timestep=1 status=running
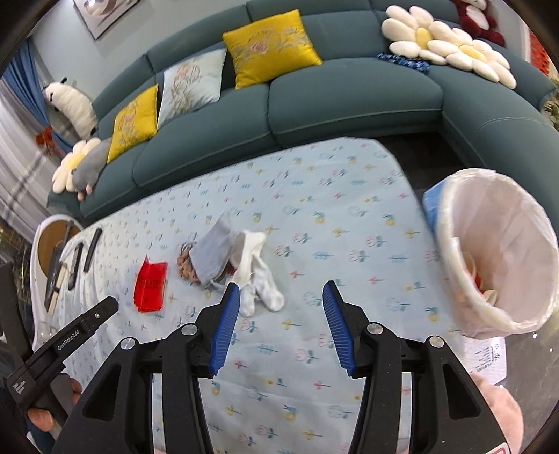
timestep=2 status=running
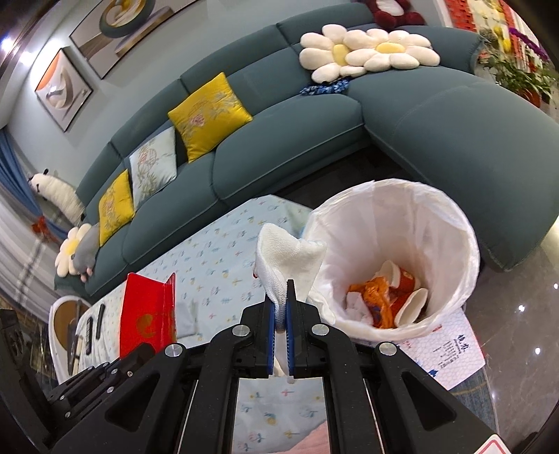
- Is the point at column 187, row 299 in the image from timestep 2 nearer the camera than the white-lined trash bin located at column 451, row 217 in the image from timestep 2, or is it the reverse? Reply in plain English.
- The white-lined trash bin located at column 451, row 217 in the image from timestep 2 is nearer.
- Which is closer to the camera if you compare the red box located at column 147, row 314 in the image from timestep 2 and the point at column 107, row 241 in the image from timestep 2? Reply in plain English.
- The red box located at column 147, row 314 in the image from timestep 2.
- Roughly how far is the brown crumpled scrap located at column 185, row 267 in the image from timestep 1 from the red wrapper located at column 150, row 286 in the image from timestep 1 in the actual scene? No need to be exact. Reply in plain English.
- Just about 0.09 m.
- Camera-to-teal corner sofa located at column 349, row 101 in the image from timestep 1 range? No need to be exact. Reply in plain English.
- 0.61 m or so.
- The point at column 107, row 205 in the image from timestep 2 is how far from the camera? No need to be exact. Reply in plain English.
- Around 1.16 m.
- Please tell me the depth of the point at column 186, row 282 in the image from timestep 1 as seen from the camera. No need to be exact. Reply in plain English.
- I'd estimate 0.31 m.
